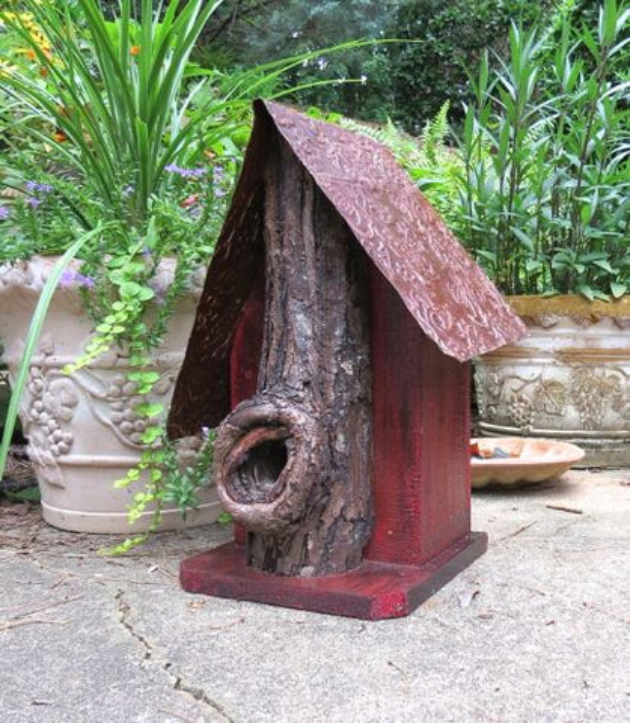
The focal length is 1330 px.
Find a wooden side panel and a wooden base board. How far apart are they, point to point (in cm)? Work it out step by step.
Wooden side panel: at (415, 437), depth ≈ 106.4 cm
Wooden base board: at (333, 589), depth ≈ 101.4 cm
Difference in the image plane ≈ 13.1 cm
Depth difference = 106.4 - 101.4 = 5.0 cm
Total distance = √(difference in the image plane² + depth difference²) = √(13.1² + 5.0²) = 14.0 cm
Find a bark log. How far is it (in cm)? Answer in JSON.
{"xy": [303, 392], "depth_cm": 103.1}
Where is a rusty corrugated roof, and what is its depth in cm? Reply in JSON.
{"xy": [371, 225], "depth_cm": 101.3}
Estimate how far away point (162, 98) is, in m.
1.22
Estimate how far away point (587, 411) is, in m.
1.64
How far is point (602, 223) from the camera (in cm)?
167.8
